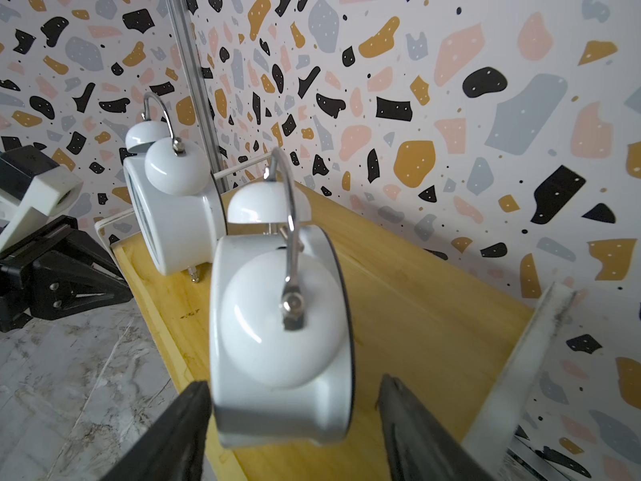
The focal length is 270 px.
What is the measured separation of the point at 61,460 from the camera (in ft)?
1.248

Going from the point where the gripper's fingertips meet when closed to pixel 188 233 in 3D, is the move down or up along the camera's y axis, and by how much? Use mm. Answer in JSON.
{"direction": "up", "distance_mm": 54}

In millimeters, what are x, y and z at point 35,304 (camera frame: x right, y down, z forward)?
(-263, 55, 224)

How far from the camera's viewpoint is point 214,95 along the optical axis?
64.7 centimetres

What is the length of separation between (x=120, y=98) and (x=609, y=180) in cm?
81.0

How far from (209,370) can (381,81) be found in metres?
0.365

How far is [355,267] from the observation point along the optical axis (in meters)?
0.216

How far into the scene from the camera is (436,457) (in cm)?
6.5

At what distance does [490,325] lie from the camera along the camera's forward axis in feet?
0.593

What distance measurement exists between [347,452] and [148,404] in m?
0.476

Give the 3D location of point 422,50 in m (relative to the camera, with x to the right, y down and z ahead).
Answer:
(0.112, -0.200, 0.314)

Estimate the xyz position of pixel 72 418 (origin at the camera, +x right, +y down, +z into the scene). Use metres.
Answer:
(-0.423, 0.283, 0.421)

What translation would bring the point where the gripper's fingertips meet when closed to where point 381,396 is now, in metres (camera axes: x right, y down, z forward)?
(0.030, 0.002, 0.005)

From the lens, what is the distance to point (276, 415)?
0.275ft

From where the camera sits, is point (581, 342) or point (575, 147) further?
point (581, 342)

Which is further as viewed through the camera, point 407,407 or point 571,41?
point 571,41

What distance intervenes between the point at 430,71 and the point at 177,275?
33.4cm

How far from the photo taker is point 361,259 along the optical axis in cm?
22.4

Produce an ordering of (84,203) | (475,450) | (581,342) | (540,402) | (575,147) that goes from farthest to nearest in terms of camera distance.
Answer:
(84,203) → (540,402) → (581,342) → (575,147) → (475,450)

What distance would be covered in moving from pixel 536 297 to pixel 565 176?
5.48 inches

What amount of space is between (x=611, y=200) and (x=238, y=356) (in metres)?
0.346

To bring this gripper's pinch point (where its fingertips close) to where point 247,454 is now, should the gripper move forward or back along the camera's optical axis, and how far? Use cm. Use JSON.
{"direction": "forward", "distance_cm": 3.1}

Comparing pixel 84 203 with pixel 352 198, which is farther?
pixel 84 203

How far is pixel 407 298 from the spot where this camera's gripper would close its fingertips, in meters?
0.122

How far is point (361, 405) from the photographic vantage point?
0.144 m

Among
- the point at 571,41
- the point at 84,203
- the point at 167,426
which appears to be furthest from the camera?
the point at 84,203

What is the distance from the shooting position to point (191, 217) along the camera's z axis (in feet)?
0.539
